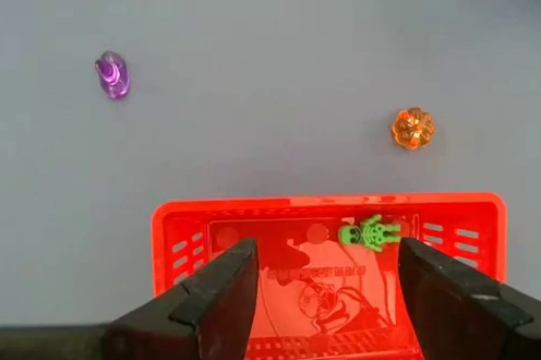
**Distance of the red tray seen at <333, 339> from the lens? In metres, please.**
About 0.206 m

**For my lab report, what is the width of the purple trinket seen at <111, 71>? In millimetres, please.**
About 14 mm

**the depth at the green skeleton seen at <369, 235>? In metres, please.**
About 0.196 m

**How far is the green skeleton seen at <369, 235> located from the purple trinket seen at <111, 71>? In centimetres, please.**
About 16.2 cm

